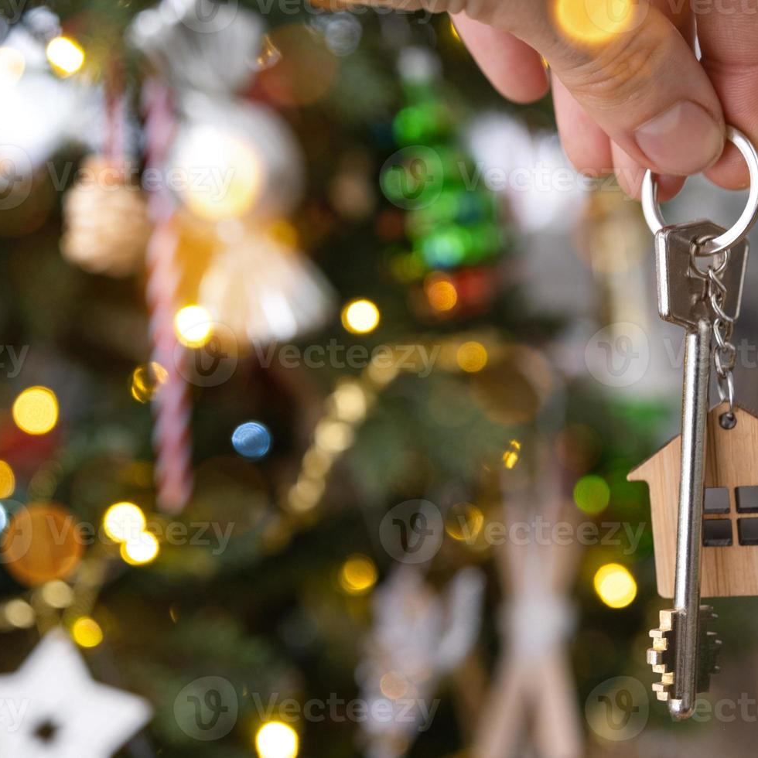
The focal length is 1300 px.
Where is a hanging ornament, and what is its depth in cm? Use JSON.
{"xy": [162, 319], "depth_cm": 45.3}
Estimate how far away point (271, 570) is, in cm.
50.9
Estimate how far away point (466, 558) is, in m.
0.60
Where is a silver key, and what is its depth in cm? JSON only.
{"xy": [692, 314], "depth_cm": 26.8}
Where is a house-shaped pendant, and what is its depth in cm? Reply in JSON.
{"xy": [746, 508], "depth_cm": 26.5}
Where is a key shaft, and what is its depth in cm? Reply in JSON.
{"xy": [689, 513], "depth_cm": 25.7}
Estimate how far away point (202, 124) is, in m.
0.45
